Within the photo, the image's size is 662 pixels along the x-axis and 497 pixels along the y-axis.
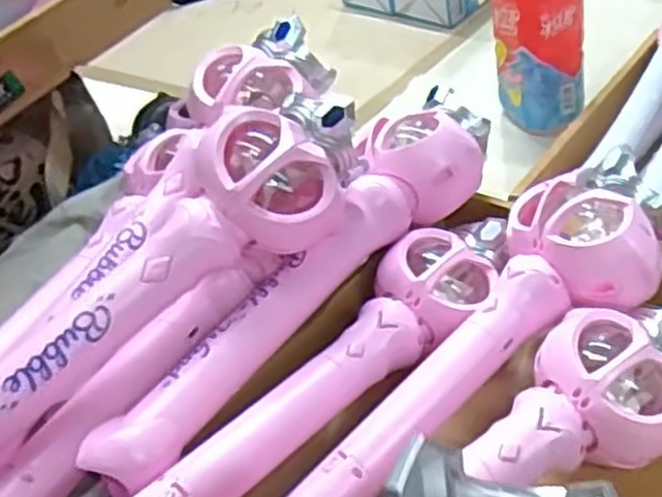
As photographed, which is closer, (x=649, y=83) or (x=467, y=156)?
(x=467, y=156)

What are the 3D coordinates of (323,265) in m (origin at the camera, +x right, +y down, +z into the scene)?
(-0.002, 0.011, 0.533)

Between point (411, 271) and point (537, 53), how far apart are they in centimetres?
31.3

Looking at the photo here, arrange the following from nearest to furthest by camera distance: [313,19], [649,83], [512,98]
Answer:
[649,83] → [512,98] → [313,19]

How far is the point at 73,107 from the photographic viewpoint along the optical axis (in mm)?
802

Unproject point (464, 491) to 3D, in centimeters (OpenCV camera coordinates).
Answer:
(3.5, 6.3, 19.7)

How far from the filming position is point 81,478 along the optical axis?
48.5 cm

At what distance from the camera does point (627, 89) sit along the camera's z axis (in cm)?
69.2

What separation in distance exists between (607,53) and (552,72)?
22.2cm

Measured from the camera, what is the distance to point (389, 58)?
99.3cm

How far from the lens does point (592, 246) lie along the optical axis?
476mm

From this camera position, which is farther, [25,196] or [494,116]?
[494,116]

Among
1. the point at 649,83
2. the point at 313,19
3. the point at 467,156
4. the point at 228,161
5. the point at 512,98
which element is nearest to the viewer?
the point at 228,161

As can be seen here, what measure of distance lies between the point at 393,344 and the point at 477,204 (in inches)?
6.87

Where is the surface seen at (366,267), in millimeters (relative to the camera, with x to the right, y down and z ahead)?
(29, 14, 581)

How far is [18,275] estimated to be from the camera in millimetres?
645

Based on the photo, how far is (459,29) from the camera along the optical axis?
100.5cm

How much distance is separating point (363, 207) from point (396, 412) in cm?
15.0

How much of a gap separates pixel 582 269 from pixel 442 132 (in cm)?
14.6

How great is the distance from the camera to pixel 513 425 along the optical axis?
0.42m

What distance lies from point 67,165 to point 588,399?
53.1 cm

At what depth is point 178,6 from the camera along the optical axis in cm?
119.1

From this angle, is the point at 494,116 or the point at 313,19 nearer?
the point at 494,116
